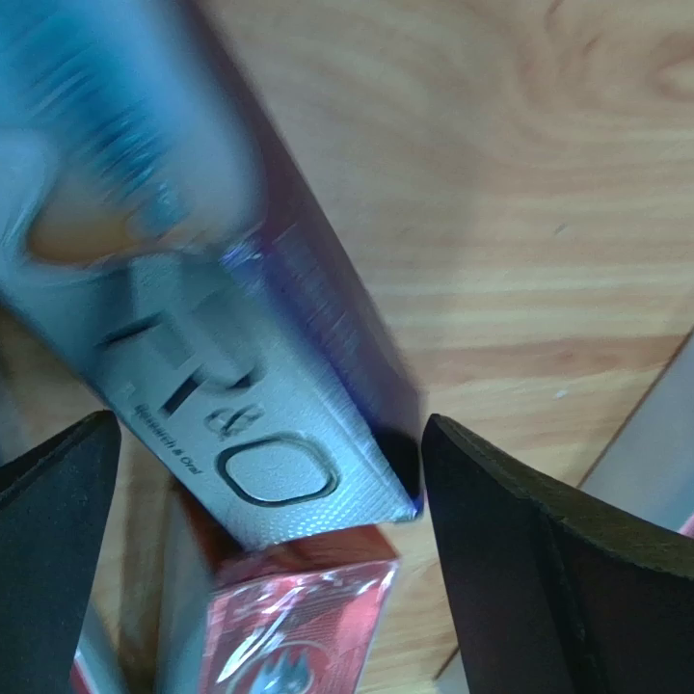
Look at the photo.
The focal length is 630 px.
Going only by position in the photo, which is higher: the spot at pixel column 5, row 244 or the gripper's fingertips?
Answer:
The spot at pixel column 5, row 244 is higher in the photo.
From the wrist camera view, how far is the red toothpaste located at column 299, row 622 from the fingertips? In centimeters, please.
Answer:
That's about 5.4 centimeters.
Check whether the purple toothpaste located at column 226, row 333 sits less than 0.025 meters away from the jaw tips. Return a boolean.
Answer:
false
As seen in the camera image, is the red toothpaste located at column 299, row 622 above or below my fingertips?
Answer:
In the camera image, the red toothpaste located at column 299, row 622 is below the fingertips.
